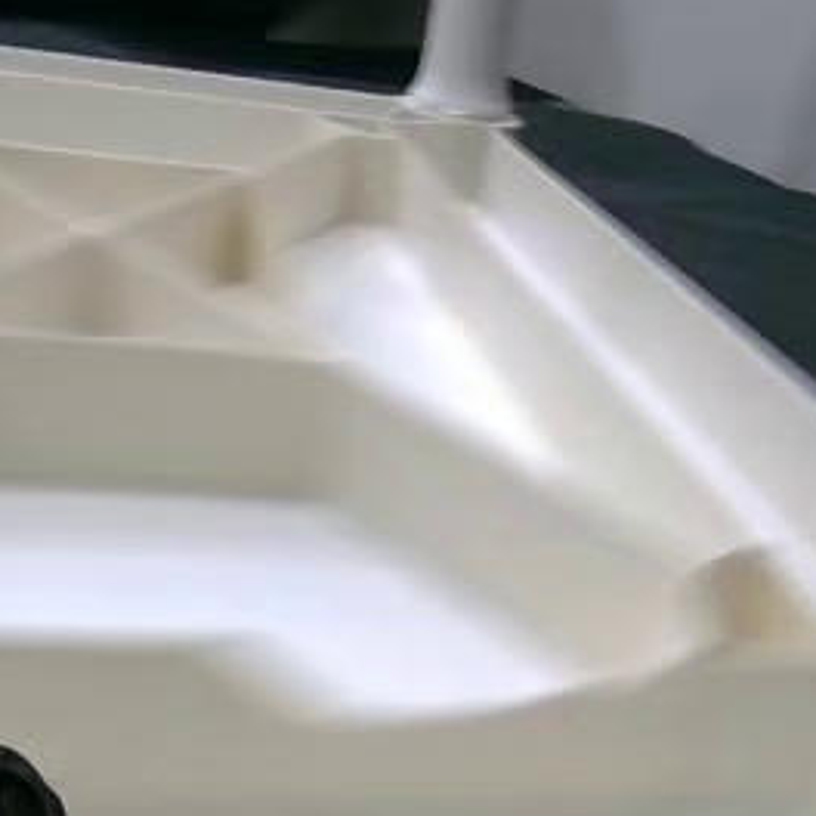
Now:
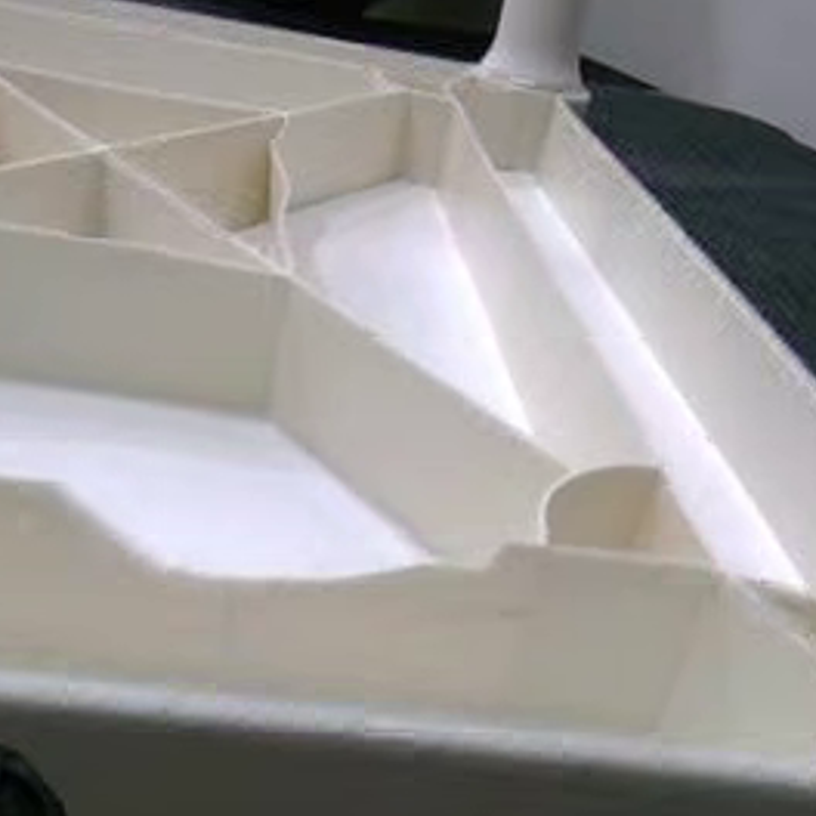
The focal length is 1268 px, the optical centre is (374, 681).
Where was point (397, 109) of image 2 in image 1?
[343, 151]
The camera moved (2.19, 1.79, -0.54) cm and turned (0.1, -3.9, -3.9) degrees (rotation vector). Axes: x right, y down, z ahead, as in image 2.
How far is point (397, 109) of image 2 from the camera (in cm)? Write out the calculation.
In image 1: (343, 151)
Lens distortion: small
Corrected for the turn = (343, 151) rotated by (-0.1, 3.9, 3.9) degrees = (465, 155)
Parallax in x = 465 - 397 = 68 px
Pixels from centre = 465 - 374 = 91 px
Depth = (focal length * move right - pixels from centre * move ahead) / parallax = (1268 * 2.19 - 91 * (-0.54)) / 68 = (2776.92 - (-49.14)) / 68 = 2826.06 / 68 = 41.6 cm
